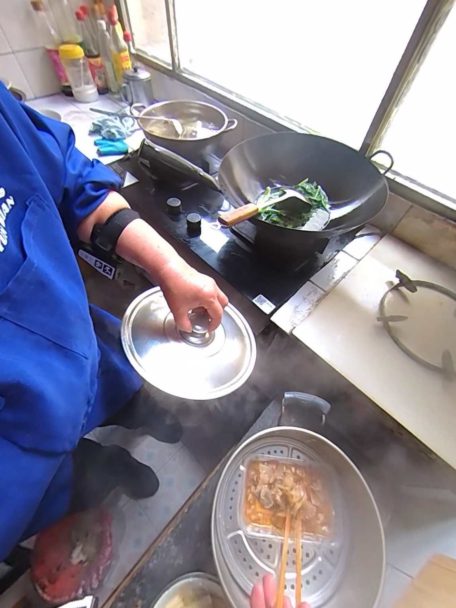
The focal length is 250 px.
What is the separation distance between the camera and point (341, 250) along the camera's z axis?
659mm

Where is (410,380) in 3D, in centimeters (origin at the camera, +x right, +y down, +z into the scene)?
(33.0, 13.9, 46.1)

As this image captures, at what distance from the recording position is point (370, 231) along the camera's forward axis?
67.6cm

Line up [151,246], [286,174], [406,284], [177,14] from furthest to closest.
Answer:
[177,14] → [286,174] → [406,284] → [151,246]

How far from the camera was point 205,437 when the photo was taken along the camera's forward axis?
107.6 cm

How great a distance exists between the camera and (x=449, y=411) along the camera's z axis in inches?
17.24

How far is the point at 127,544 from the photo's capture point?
2.884ft

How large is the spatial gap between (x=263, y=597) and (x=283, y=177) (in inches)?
27.84

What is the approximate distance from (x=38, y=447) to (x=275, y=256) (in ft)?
1.799

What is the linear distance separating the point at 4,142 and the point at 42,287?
11.3cm

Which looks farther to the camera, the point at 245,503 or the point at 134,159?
the point at 134,159

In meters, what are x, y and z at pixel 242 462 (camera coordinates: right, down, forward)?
(0.028, 0.297, 0.477)

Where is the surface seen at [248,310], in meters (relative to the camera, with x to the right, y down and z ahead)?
(0.047, 0.016, 0.579)

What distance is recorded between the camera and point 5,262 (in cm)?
19.4

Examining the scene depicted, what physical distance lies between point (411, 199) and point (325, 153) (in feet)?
0.712

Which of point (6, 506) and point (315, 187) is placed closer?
point (6, 506)

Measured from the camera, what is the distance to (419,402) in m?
0.444

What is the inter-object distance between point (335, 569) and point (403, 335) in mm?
412

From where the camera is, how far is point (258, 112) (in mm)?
693

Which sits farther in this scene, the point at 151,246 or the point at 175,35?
the point at 175,35

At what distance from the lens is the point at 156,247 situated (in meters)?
0.380

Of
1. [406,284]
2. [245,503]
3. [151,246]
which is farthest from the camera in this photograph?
[406,284]

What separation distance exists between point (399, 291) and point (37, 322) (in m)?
0.649
